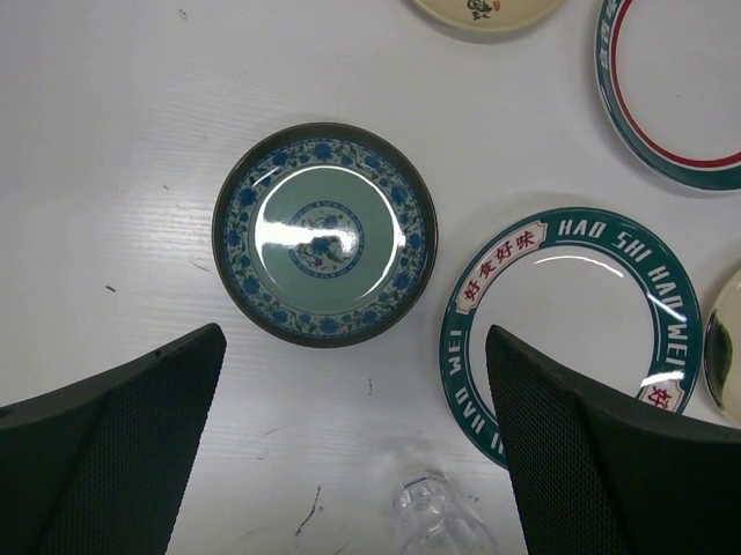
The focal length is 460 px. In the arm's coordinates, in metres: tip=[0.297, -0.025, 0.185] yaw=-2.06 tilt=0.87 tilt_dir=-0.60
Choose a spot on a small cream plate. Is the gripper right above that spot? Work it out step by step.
Small cream plate: pixel (488, 16)
Where the gripper would land: (333, 300)
Gap right in the picture ≈ 0.106 m
Gap up in the picture ≈ 0.198 m
Picture right, in the arm's axes = (cos(yaw), sin(yaw)) = (cos(-2.06), sin(-2.06)) = (-0.470, -0.883)
Picture up, in the arm's axes = (-sin(yaw), cos(yaw)) = (0.883, -0.470)
Move = gap right × picture right + gap up × picture up = 0.106 × (-0.470, -0.883) + 0.198 × (0.883, -0.470) = (0.125, -0.187) m
New position = tip + move = (0.297, -0.025) + (0.125, -0.187) = (0.422, -0.212) m
Length of the move = √(0.125² + (-0.187)²) = 0.225 m
Lined up (within 0.02 m)? 0.225 ≥ 0.02, so no
